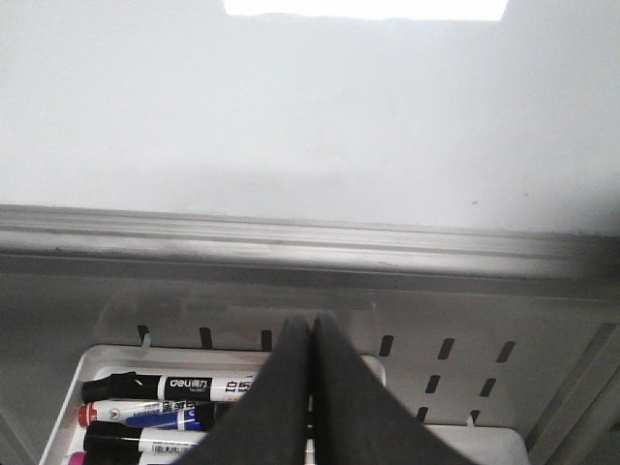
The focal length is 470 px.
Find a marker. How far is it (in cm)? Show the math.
Location: (225, 387)
Opposite edges: (168, 376), (168, 399)
Span in pixels = 399 - 376 = 23 px
Real span ≈ 1.4 cm
Distance from the camera = focal length · real span / span in pixels = 470 · 1.4 / 23 = 28.6 cm
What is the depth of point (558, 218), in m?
0.202
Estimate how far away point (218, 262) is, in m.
0.200
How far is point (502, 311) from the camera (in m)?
0.271
